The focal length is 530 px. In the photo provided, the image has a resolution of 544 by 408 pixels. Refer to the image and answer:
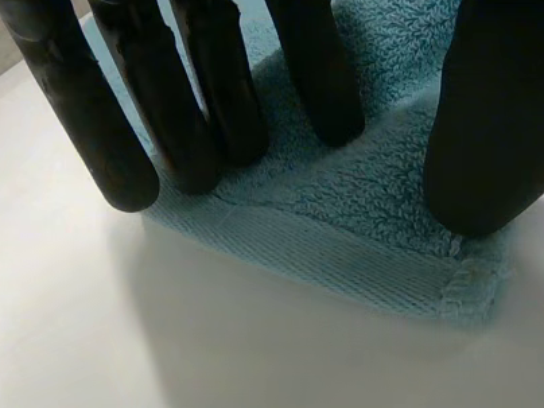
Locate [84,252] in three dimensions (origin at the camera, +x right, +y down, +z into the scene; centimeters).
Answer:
(-6.4, 1.7, 18.0)

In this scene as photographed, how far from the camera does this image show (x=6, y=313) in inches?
7.17

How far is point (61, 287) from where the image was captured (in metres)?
0.172

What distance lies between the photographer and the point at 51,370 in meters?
0.143

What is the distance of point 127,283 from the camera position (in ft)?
0.499

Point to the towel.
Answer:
(387, 213)

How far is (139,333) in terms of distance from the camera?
13.4cm

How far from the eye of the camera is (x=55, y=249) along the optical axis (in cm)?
19.4

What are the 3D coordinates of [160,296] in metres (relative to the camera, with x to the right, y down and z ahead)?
(-0.029, 0.025, 0.139)

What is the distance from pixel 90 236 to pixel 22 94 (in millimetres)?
313

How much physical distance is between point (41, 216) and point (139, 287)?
3.98 inches

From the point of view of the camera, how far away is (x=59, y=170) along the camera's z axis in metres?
0.254

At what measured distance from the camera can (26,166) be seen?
290mm
